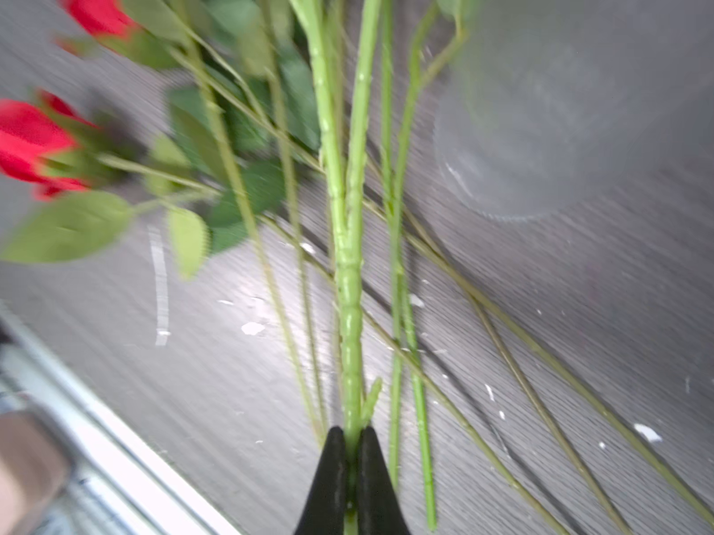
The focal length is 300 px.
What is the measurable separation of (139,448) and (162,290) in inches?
4.46

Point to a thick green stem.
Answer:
[349, 297]

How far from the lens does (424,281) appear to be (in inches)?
6.91

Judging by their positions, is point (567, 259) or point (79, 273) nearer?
point (567, 259)

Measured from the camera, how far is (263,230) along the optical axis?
192 millimetres

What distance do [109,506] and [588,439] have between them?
1.088 ft

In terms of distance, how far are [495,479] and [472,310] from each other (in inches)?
3.70

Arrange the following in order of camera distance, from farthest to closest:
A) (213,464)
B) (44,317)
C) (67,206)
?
1. (44,317)
2. (213,464)
3. (67,206)

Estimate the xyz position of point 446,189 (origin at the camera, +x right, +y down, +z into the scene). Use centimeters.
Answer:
(5.0, -4.2, 17.1)

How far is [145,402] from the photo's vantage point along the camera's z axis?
0.707 feet

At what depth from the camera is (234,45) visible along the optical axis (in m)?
0.17

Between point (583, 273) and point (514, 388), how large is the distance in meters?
0.07

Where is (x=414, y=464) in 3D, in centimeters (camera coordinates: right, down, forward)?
(3.5, 11.3, 18.2)

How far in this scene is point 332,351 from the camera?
7.39 inches

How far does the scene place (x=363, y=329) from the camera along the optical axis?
18.3 centimetres

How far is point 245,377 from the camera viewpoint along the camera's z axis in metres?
0.20

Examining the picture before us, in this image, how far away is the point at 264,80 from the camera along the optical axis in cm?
16.9
